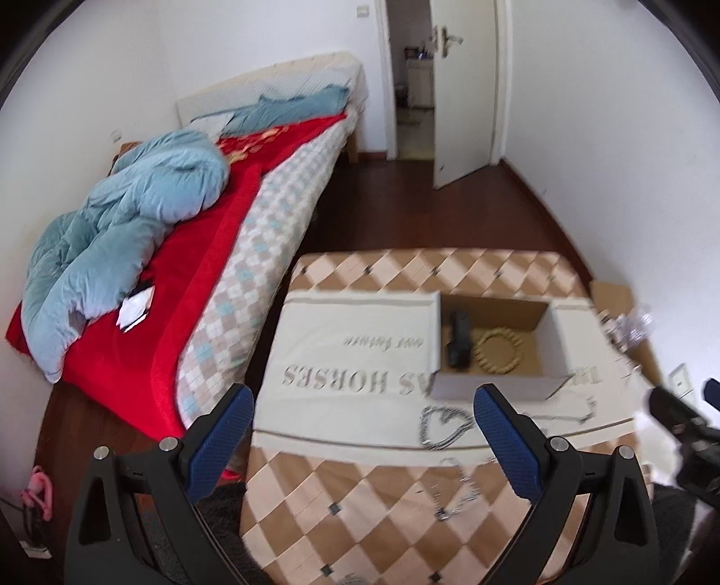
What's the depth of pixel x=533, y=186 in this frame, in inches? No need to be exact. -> Around 56 in.
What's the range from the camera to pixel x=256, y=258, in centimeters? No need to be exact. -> Around 54 cm.
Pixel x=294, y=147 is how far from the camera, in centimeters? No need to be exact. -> Around 95 cm.
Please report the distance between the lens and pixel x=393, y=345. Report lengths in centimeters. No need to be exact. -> Around 39 cm.
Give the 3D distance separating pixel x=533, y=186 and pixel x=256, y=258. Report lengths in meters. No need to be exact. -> Around 1.74 m.
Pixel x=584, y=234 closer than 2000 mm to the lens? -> Yes.
